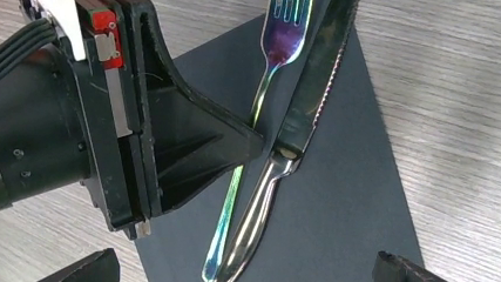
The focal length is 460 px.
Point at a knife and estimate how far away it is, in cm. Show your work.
Pixel: (326, 51)
Opposite edges: (282, 119), (313, 132)
Size in pixels = sqrt((313 - 282)^2 + (132 - 119)^2) = 34 px
Actual size ≈ 1.9 cm
Distance = focal length * actual size / size in pixels = 460 * 1.9 / 34 = 25.7 cm
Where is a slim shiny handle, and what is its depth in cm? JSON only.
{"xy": [279, 167], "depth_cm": 27.4}
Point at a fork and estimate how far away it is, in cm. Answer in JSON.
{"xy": [288, 18], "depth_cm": 25.0}
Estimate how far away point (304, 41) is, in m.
0.25
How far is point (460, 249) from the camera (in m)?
0.24
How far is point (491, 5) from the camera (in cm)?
20.7
